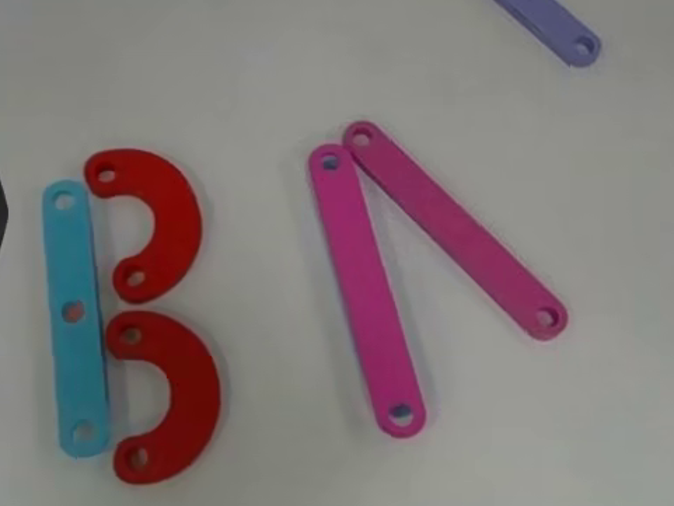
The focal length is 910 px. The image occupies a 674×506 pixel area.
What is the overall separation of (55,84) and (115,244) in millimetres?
89

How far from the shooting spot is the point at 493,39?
43.0 centimetres

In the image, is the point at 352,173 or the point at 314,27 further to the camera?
the point at 314,27

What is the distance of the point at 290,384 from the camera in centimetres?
37.5

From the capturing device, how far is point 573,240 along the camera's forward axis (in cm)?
39.7

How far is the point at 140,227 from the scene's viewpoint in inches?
15.59

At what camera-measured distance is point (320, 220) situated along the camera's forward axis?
39.9 centimetres

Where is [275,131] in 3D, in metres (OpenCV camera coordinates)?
(-0.029, -0.056, 0.413)

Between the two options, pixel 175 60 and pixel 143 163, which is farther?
pixel 175 60

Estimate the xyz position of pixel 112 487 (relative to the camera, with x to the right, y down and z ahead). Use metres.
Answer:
(-0.090, 0.094, 0.361)

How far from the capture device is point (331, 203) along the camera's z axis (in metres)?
0.39

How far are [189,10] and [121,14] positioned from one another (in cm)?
3.4

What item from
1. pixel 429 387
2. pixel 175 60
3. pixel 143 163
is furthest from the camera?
pixel 175 60

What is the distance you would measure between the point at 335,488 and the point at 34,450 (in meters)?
0.12

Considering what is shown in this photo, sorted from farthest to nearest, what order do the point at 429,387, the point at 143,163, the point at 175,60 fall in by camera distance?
the point at 175,60
the point at 143,163
the point at 429,387

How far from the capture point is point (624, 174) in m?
0.41

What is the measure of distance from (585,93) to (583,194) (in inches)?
2.00

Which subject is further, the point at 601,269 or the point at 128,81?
the point at 128,81

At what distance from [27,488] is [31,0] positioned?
23.5cm

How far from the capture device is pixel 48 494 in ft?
1.18

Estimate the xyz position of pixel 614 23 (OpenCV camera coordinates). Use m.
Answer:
(0.132, -0.110, 0.434)

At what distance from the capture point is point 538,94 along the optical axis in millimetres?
421

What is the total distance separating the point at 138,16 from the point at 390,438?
23.4 cm
